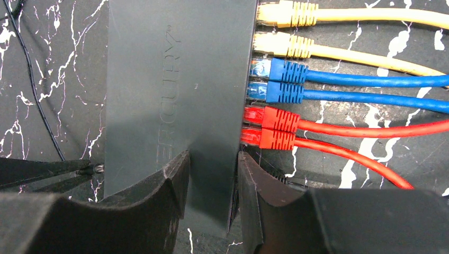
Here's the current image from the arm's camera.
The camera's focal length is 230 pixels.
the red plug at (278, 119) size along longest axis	0.033 meters
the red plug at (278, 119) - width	0.013 meters
